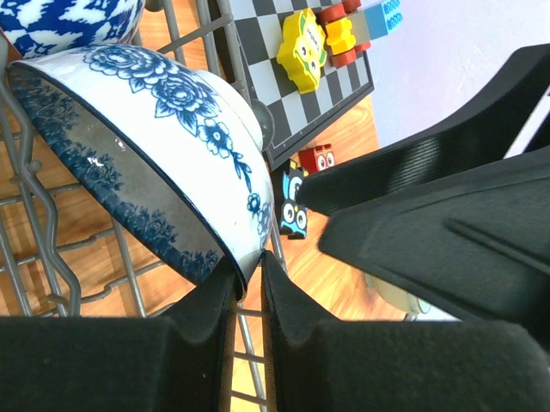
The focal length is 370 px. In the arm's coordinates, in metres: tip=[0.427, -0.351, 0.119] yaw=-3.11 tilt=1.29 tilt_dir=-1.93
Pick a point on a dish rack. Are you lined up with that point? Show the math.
Dish rack: at (25, 184)
Where the gripper would land if lowered vertically: (248, 255)
Offset right in the picture ~ -0.052 m
Offset up in the picture ~ 0.033 m
Picture right, in the arm's axes = (cos(yaw), sin(yaw)) = (cos(-3.11), sin(-3.11)) = (-1.000, -0.032)
Picture up, in the arm's axes = (-sin(yaw), cos(yaw)) = (0.032, -1.000)
Move = offset right * picture right + offset up * picture up = -0.052 * (-1.000, -0.032) + 0.033 * (0.032, -1.000) = (0.053, -0.031) m
Target = tip + move = (0.427, -0.351) + (0.053, -0.031) = (0.480, -0.382) m
Distance to move = sqrt(0.053**2 + (-0.031)**2) = 0.061 m
Lined up (within 0.02 m)? 0.061 >= 0.02, so no
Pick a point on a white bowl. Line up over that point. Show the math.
White bowl: at (138, 126)
Where the gripper would land if lowered vertically: (248, 255)
Offset right in the picture ~ -0.066 m
Offset up in the picture ~ 0.027 m
Picture right, in the arm's axes = (cos(yaw), sin(yaw)) = (cos(-3.11), sin(-3.11)) = (-1.000, -0.032)
Picture up, in the arm's axes = (-sin(yaw), cos(yaw)) = (0.032, -1.000)
Move = offset right * picture right + offset up * picture up = -0.066 * (-1.000, -0.032) + 0.027 * (0.032, -1.000) = (0.067, -0.025) m
Target = tip + move = (0.427, -0.351) + (0.067, -0.025) = (0.494, -0.376) m
Distance to move = sqrt(0.067**2 + (-0.025)**2) = 0.072 m
Lined up to begin with (within 0.02 m)? 0.072 >= 0.02, so no
